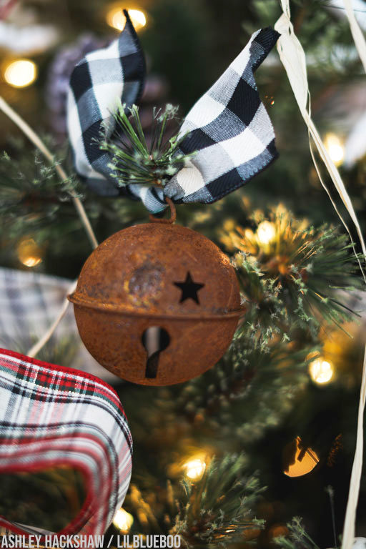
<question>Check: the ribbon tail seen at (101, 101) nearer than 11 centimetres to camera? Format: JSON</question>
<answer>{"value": false}</answer>
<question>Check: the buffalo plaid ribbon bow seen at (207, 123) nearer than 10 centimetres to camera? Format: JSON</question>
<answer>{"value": false}</answer>
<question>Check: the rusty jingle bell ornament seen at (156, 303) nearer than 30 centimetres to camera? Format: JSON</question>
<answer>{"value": true}</answer>
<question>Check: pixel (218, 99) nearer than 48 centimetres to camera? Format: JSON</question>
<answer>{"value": true}</answer>
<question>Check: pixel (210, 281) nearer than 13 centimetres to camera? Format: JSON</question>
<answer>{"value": false}</answer>
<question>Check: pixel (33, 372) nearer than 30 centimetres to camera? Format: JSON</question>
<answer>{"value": true}</answer>
